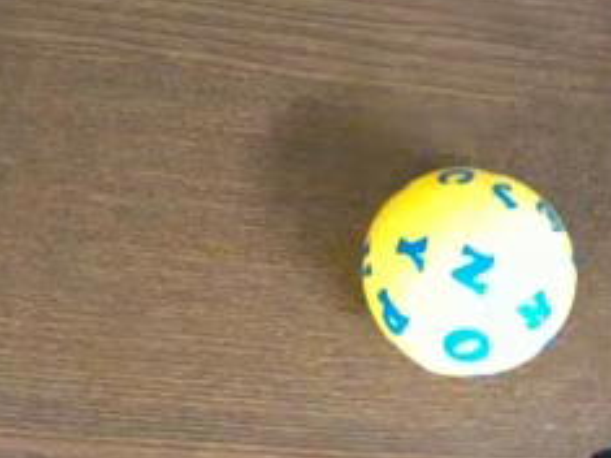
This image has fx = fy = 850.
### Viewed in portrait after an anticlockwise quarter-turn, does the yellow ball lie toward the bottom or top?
Top

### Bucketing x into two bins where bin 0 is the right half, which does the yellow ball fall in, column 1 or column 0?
Column 0

